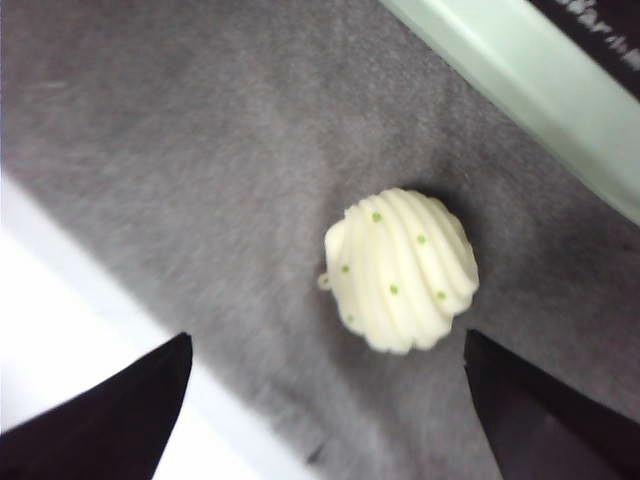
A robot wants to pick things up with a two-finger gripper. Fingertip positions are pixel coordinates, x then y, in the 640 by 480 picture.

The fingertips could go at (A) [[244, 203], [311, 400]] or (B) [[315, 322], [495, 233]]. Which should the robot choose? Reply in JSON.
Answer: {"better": "B", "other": "misses"}

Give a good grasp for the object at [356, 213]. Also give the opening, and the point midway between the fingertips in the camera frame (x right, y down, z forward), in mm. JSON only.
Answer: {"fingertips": [[314, 321], [482, 209]], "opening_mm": 77, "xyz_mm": [26, 11, 172]}

